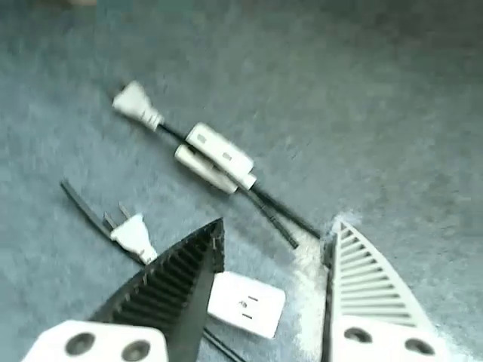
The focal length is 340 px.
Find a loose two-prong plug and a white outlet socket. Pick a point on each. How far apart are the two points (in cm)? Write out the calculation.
Loose two-prong plug: pixel (132, 235), depth ≈ 23.9 cm
White outlet socket: pixel (245, 305), depth ≈ 22.0 cm
Offset across the image ≈ 8.9 cm
Depth offset = 23.9 - 22.0 = 1.9 cm
Total distance = sqrt(offset across the image^2 + depth offset^2) = sqrt(8.9^2 + 1.9^2) = 9.1 cm
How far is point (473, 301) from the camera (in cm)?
24.0
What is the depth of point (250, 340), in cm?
23.9
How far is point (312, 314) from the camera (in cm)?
24.0
